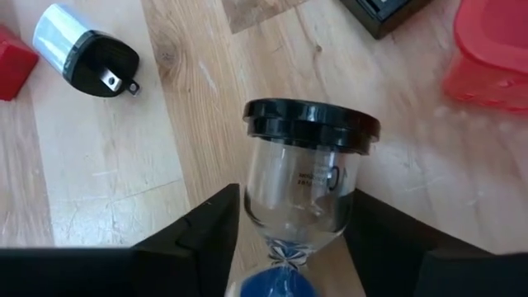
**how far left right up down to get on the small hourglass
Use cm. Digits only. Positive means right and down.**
[0.4, -3.2]

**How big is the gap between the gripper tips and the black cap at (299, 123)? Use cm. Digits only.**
4.2

